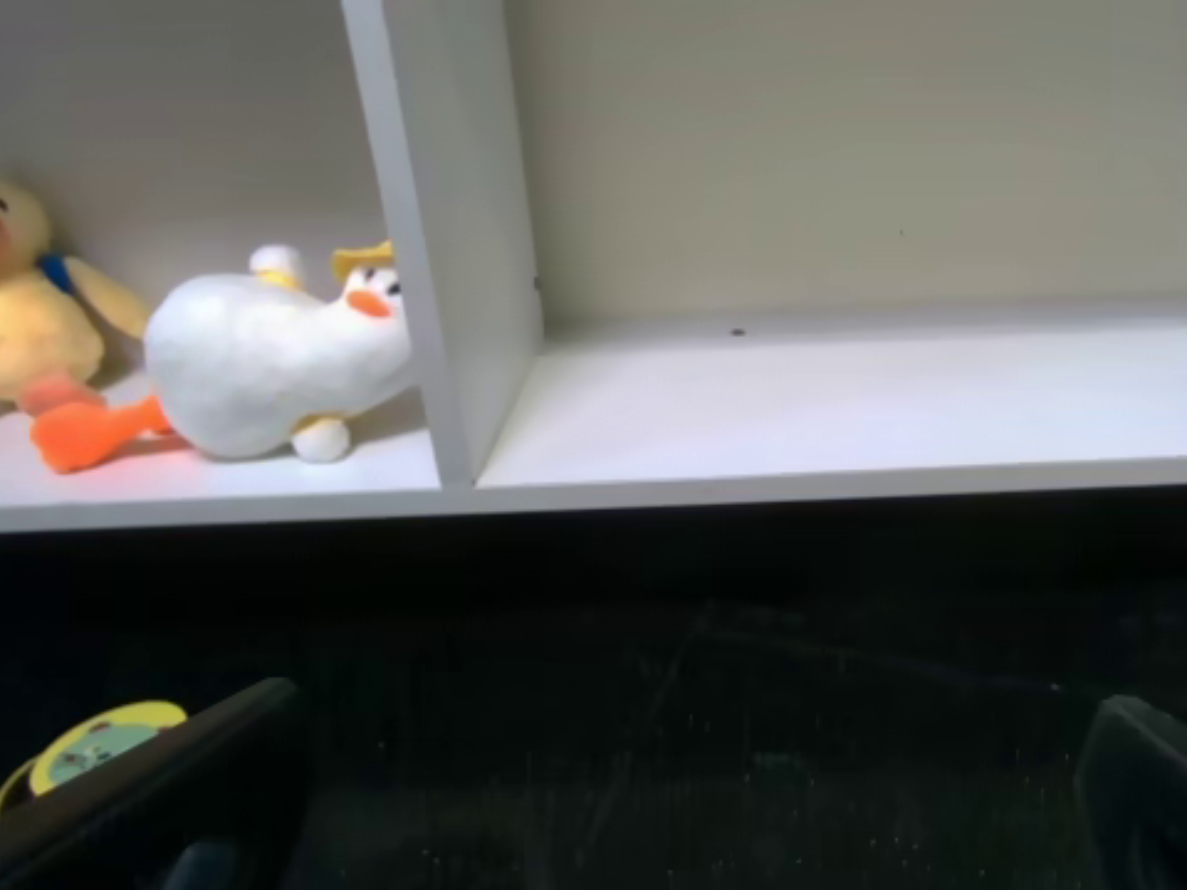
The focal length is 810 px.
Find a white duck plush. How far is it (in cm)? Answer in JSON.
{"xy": [270, 359], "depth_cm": 31.6}
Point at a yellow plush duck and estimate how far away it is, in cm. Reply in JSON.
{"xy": [18, 344], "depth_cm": 38.2}
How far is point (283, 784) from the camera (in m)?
0.090
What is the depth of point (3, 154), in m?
0.402
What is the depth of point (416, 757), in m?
0.312
